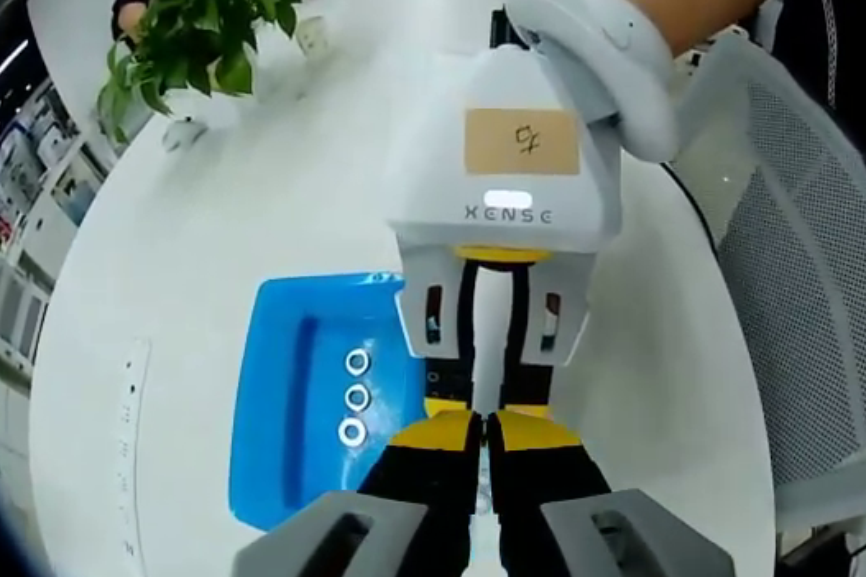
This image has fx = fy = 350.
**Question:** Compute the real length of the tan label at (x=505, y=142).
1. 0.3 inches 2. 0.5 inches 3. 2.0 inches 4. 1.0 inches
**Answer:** 4.

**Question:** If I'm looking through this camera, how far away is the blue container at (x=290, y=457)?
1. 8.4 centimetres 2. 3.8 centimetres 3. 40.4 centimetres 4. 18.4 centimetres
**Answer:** 4.

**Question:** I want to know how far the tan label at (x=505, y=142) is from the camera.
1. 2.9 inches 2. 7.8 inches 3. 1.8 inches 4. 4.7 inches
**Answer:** 1.

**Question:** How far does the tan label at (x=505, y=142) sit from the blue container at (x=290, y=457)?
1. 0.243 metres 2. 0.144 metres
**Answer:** 1.

